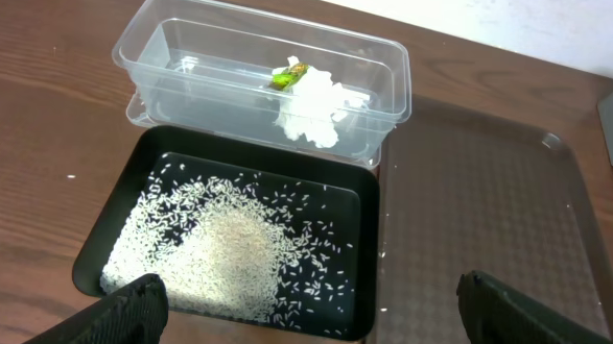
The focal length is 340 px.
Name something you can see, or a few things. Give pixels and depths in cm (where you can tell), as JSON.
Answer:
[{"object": "yellow-green wrapper", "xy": [288, 77], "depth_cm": 35.5}, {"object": "clear tub", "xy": [173, 45]}, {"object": "rice grains", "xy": [226, 255], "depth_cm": 35.2}, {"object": "black tray", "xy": [108, 244], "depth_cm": 33.6}, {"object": "crumpled tissue", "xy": [313, 111], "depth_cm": 36.6}]

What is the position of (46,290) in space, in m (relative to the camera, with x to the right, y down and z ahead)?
(-0.241, 0.110, 0.314)

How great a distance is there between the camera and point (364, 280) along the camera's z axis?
35.4cm

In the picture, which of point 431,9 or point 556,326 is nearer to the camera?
point 556,326

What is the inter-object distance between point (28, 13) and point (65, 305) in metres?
0.44

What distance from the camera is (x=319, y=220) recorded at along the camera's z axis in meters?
0.39

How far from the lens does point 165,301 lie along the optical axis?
97mm

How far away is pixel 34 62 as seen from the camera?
17.70 inches

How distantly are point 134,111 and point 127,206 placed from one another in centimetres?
13.1

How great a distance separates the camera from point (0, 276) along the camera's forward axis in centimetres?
31.4

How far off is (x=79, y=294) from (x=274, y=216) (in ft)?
0.65

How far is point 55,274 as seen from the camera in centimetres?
32.2

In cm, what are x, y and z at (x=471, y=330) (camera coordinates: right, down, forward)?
(4.4, 4.3, 9.0)

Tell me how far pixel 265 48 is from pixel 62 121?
26.6cm

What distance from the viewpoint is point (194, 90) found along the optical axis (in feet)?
1.18

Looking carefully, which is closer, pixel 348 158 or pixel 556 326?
pixel 556 326

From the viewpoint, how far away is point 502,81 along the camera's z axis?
58.8cm

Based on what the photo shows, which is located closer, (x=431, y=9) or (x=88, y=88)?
(x=88, y=88)
